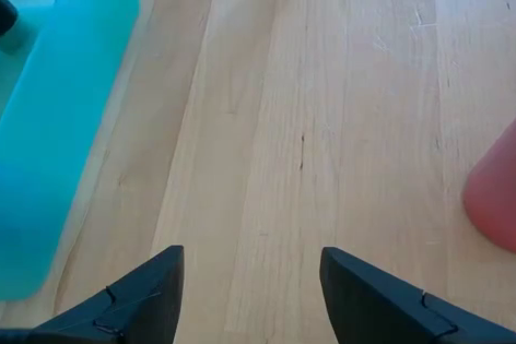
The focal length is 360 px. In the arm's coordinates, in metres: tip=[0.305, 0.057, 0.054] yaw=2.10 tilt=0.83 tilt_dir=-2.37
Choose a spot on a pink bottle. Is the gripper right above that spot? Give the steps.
Pink bottle: at (515, 186)
Where the gripper would land: (274, 297)
Gap right in the image ≈ 0.091 m
Gap up in the image ≈ 0.028 m
Image right, in the arm's axes = (cos(yaw), sin(yaw)) = (cos(2.10), sin(2.10)) = (-0.505, 0.863)
Image up, in the arm's axes = (-sin(yaw), cos(yaw)) = (-0.863, -0.505)
Move = gap right × image right + gap up × image up = 0.091 × (-0.505, 0.863) + 0.028 × (-0.863, -0.505) = (-0.070, 0.064) m
Goal = tip + move = (0.305, 0.057) + (-0.070, 0.064) = (0.235, 0.121) m
Distance to move = √((-0.070)² + 0.064²) = 0.095 m
Lined up (within 0.02 m)? 0.095 ≥ 0.02, so no
